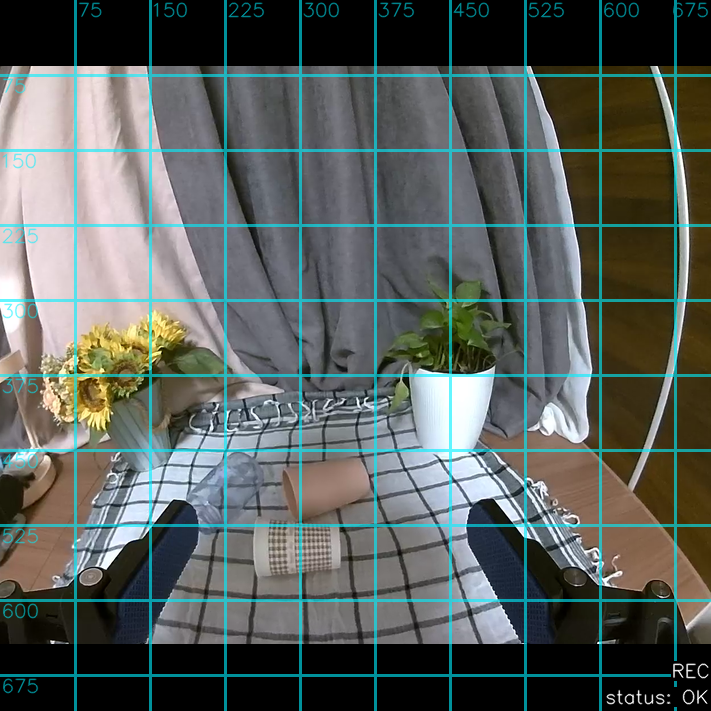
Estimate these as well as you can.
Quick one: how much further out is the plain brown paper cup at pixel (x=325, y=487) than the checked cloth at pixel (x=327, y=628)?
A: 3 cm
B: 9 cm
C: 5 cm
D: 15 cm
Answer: D
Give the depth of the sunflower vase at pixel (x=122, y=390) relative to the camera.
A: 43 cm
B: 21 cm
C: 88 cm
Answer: A
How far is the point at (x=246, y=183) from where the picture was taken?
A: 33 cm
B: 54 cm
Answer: B
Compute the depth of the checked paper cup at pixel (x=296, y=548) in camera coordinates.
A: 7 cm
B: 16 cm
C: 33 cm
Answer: C
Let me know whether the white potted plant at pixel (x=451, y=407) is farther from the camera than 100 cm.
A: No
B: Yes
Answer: A
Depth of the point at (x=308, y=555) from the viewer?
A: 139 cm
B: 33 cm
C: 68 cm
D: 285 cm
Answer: B
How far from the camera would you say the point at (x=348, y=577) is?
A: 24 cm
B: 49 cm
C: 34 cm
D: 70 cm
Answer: C
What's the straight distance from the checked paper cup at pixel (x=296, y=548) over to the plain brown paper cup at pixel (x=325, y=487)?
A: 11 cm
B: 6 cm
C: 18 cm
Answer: A
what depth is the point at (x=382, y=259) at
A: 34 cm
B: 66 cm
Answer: B
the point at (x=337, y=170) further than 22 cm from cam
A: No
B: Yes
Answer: B
